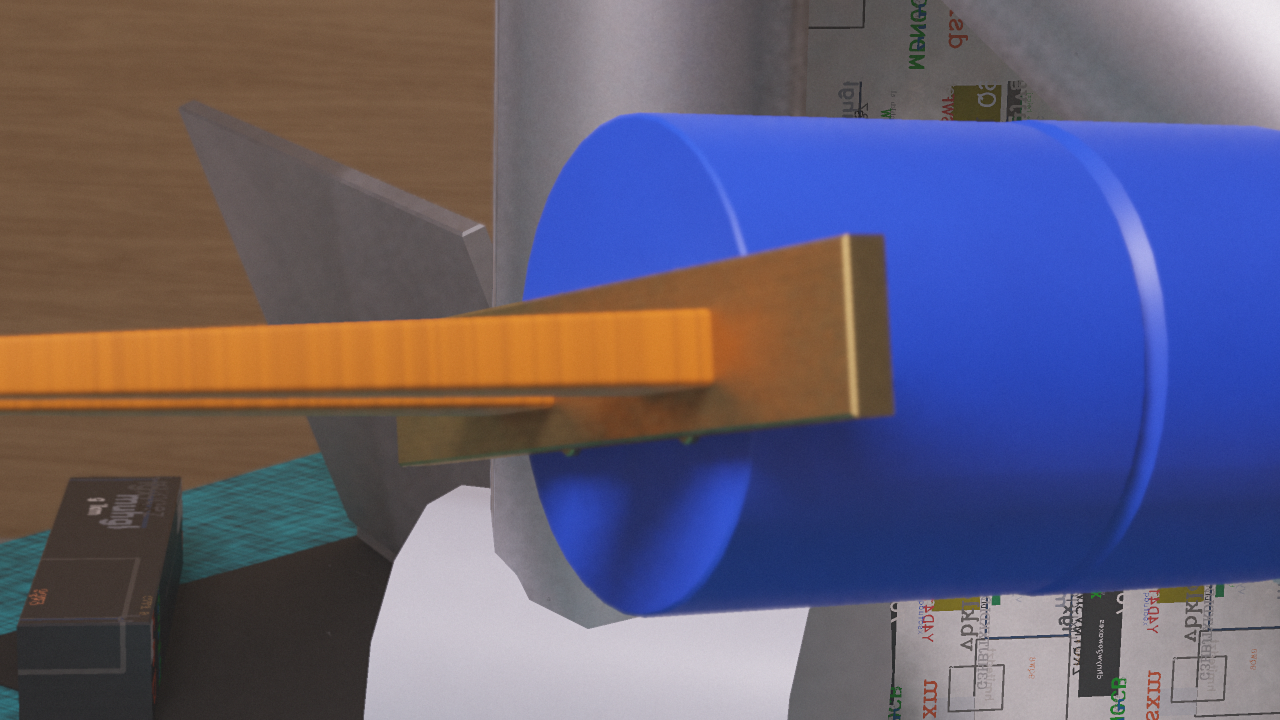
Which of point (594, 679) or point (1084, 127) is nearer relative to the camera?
point (1084, 127)

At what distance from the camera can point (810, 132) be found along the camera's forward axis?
0.411 meters

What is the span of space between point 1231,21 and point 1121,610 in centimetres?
27.5

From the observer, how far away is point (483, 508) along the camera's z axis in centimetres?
68.1

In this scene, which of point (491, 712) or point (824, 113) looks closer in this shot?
point (491, 712)

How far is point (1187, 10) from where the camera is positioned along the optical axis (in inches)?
20.14

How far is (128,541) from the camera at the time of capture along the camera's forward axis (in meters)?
1.099

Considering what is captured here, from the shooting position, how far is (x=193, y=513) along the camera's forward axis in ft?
4.198

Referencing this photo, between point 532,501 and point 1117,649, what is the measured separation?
182 millimetres

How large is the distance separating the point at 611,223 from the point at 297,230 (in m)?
0.687

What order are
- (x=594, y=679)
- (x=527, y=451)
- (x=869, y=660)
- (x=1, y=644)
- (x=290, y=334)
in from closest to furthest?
(x=290, y=334)
(x=527, y=451)
(x=594, y=679)
(x=869, y=660)
(x=1, y=644)

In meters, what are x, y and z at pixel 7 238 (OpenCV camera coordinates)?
(-0.897, -0.172, 4.295)

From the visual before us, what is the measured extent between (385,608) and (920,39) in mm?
185

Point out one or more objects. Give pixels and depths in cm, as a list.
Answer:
- box (102,601): 102.6 cm

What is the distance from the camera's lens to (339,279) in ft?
3.513

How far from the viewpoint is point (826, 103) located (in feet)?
2.339

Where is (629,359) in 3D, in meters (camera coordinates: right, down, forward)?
(-0.001, 0.000, 0.378)

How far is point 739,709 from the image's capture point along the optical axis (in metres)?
0.632
